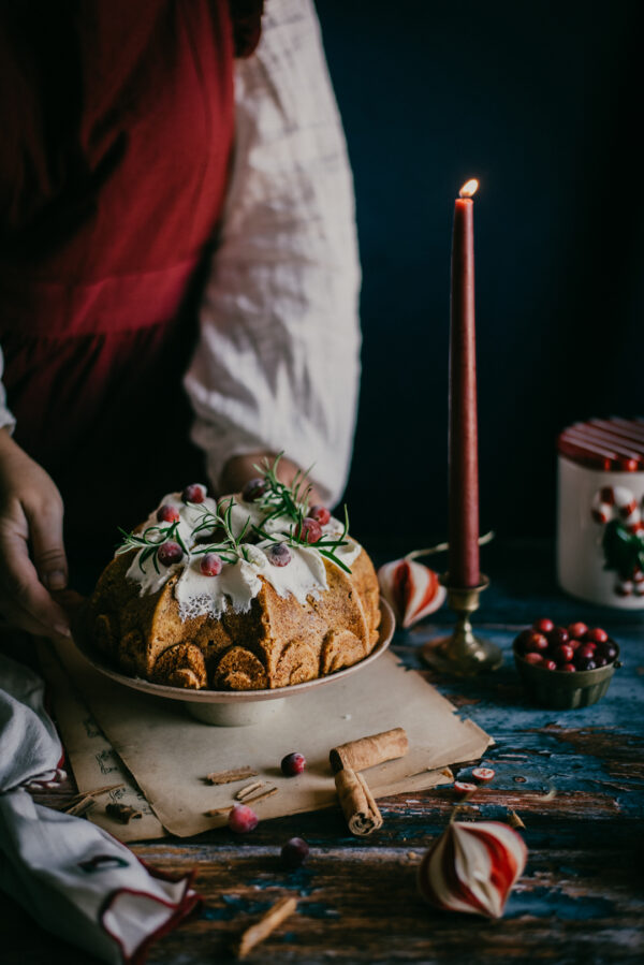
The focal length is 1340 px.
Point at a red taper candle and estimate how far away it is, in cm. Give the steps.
Location: (464, 399)
Edge pixels: (464, 586), (467, 184)
Apparent size = √((467 − 464)² + (586 − 184)²) = 402 px
Actual size ≈ 30.5 cm
Depth = focal length × actual size / apparent size = 1340 × 30.5 / 402 = 101.7 cm
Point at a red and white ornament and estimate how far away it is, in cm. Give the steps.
Location: (472, 867)
Edge pixels: (422, 895), (523, 841)
Apparent size = √((523 − 422)² + (895 − 841)²) = 115 px
Actual size ≈ 7.0 cm
Depth = focal length × actual size / apparent size = 1340 × 7.0 / 115 = 81.6 cm
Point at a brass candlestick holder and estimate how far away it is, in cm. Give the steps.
Location: (463, 637)
Edge pixels: (462, 675), (464, 588)
Apparent size = √((464 − 462)² + (675 − 588)²) = 87 px
Actual size ≈ 7.0 cm
Depth = focal length × actual size / apparent size = 1340 × 7.0 / 87 = 107.8 cm
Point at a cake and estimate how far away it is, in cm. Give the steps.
Location: (237, 591)
Edge pixels: (89, 604), (377, 581)
Apparent size = √((377 − 89)² + (604 − 581)²) = 289 px
Actual size ≈ 20.8 cm
Depth = focal length × actual size / apparent size = 1340 × 20.8 / 289 = 96.4 cm
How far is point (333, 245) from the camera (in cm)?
118.3
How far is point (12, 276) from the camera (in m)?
1.113
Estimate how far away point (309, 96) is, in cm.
116.2
